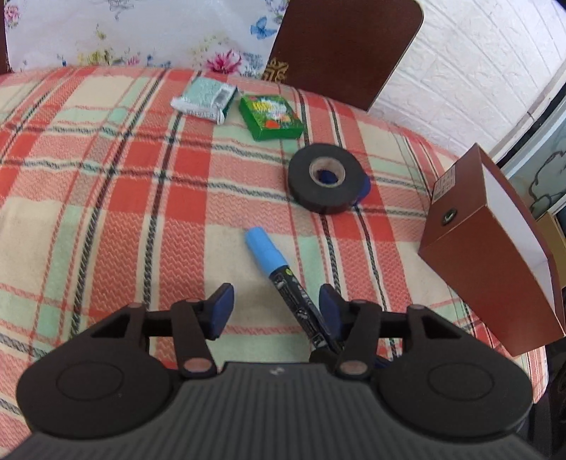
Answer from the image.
Find the distance between the point at (157, 109) and the point at (305, 76). Give it in cm. Use a full sentence. -> The straight-line distance between the point at (157, 109) and the point at (305, 76) is 23.0 centimeters.
distance camera the open box
Give it in cm. Use a full sentence. -> The distance from the camera to the open box is 19.3 centimeters.
Is there a tape roll in this image? (Y/N) -> Y.
Where in the image do you see a packet, and how far from the camera (in cm)? -> (205, 99), 23.8 centimeters
What's the distance from my viewpoint to the table at (105, 212)? Give it in cm. Use a full sentence. -> The table at (105, 212) is at a depth of 16.8 centimeters.
Let me know whether the point at (312, 96) is farther from the camera than 20 centimeters. (Y/N) -> Y.
